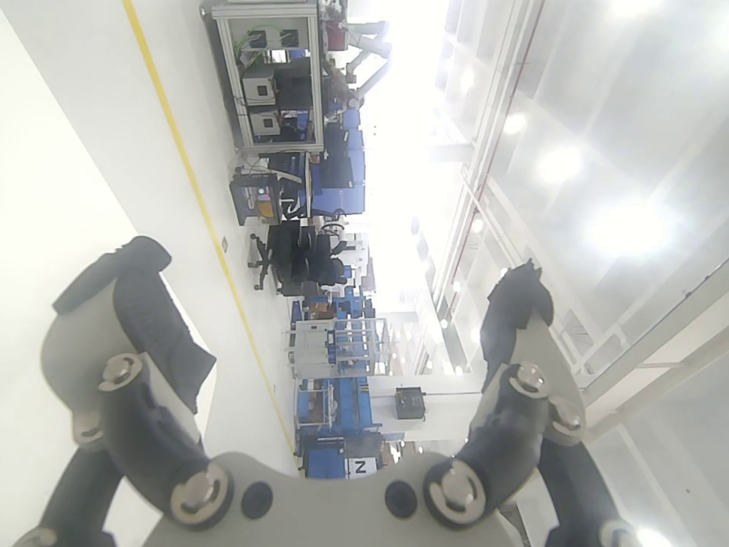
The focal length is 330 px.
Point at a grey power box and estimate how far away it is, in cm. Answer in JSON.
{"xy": [258, 77], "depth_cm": 296.4}
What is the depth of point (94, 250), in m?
0.471
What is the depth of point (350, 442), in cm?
636.9
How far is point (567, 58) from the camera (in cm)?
480.2
